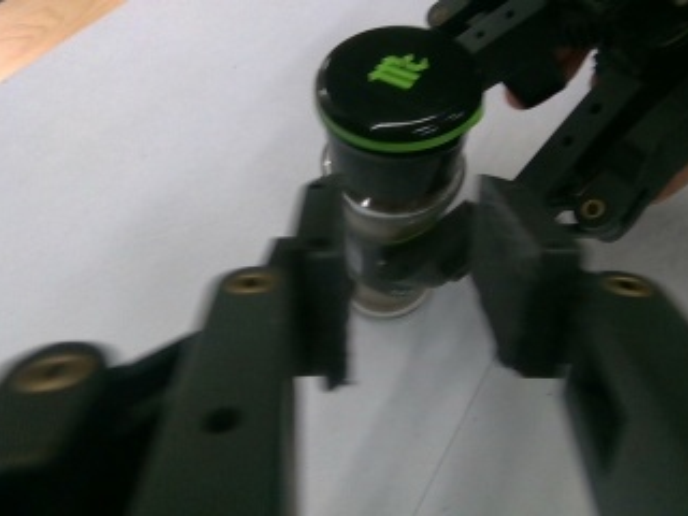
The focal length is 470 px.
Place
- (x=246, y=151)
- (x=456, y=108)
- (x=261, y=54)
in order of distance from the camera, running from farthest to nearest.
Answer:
1. (x=261, y=54)
2. (x=246, y=151)
3. (x=456, y=108)

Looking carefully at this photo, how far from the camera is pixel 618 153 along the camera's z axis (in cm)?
10.9

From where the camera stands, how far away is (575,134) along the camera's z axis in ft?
0.38

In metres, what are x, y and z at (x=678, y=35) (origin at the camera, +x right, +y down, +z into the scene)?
(0.078, -0.052, 0.101)

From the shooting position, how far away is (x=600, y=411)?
0.222ft

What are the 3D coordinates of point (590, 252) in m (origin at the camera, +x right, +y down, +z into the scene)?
(0.113, -0.002, 0.204)

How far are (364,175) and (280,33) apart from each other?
0.21 metres

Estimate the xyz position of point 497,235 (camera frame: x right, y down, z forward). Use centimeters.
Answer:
(3.2, -0.5, 9.4)

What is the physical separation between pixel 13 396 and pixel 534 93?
0.562 ft

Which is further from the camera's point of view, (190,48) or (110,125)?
(190,48)

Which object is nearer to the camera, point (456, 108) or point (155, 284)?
point (456, 108)

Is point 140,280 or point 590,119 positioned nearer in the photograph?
point 590,119

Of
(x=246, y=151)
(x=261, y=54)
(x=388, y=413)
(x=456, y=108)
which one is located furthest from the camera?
(x=261, y=54)

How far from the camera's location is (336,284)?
82 mm

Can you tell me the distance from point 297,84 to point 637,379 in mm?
243

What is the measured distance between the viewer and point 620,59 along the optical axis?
112mm

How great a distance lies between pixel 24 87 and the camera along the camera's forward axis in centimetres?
26.6

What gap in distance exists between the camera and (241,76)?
0.876 feet

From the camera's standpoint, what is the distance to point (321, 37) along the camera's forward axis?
11.16 inches

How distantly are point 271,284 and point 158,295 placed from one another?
0.14 m

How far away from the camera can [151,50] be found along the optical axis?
27.9cm

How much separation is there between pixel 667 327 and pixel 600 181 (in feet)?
0.19

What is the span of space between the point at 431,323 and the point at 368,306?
2.8 cm
